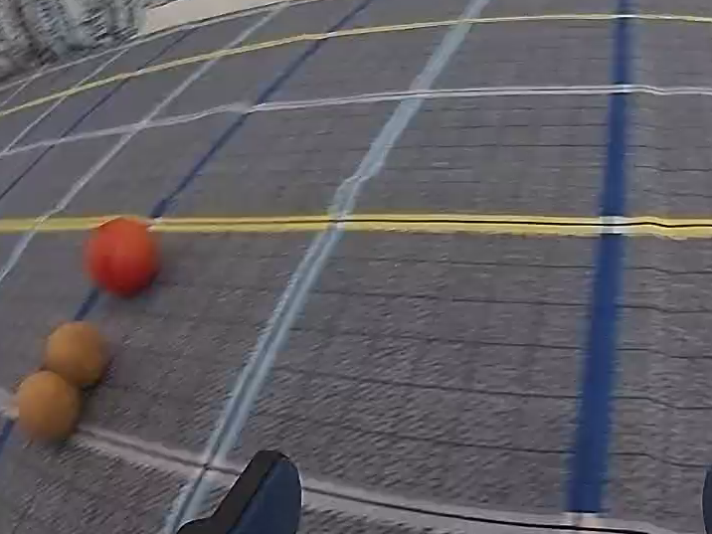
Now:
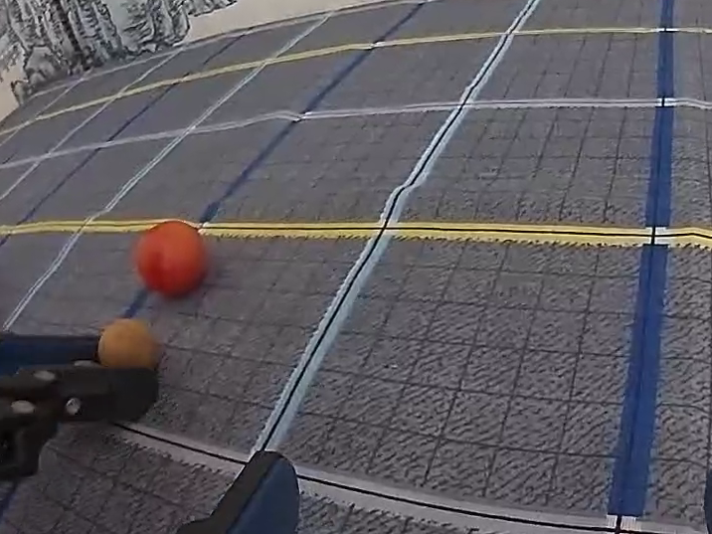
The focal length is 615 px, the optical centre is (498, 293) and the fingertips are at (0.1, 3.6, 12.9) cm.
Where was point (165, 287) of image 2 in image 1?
[116, 286]
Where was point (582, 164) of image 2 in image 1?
[536, 153]
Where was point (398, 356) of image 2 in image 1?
[350, 352]
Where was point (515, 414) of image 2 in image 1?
[469, 409]
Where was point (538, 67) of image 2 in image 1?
[492, 55]
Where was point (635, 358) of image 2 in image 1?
[591, 350]
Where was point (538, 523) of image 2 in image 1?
[495, 521]
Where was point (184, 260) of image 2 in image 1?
[136, 257]
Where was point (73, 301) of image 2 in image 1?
[26, 302]
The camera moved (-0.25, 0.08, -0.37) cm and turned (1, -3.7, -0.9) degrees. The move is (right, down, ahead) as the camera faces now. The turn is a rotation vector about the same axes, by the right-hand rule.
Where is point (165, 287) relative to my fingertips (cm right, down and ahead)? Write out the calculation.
In image 1: (116, 286)
Lens distortion: too large to triangulate
Estimated depth ≈ 22.2 cm
Right of the camera ≈ -13.5 cm
Down from the camera ≈ -0.2 cm
Offset = (right, down, depth) - fingertips = (-13.5, -0.2, 22.2) - (0.1, 3.6, 12.9) = (-13.6, -3.8, 9.3) cm
Between the fingers? no
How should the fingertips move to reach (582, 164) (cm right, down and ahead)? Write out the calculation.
In image 1: (536, 153)
Lens distortion: small
Corrected for the turn = (536, 153) rotated by (-1, 3.7, 0.9) degrees = (578, 164)
Shift in x = 578 - 582 = -4 px, too small to triangulate
Estimated depth ≈ 25.0 cm
Right of the camera ≈ 3.5 cm
Down from the camera ≈ -5.4 cm
Offset = (right, down, depth) - fingertips = (3.5, -5.4, 25.0) - (0.1, 3.6, 12.9) = (3.4, -9.0, 12.1) cm
Between the fingers? no
